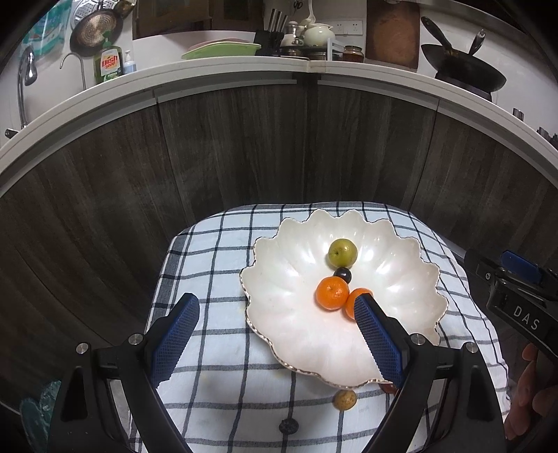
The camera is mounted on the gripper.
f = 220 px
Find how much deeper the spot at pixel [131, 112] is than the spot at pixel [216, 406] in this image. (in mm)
Depth difference is 81 millimetres.
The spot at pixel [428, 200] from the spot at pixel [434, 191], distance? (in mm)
Somewhere around 33 millimetres.
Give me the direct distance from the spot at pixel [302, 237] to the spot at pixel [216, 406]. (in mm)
My estimate is 285 millimetres.
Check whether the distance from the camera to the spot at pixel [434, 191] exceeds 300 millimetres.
Yes
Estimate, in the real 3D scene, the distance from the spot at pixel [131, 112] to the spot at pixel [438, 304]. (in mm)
roughly 578 millimetres
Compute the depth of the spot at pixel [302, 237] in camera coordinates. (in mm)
It's roughly 352 millimetres from the lens.
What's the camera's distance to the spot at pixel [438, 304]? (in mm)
About 217 millimetres from the camera.
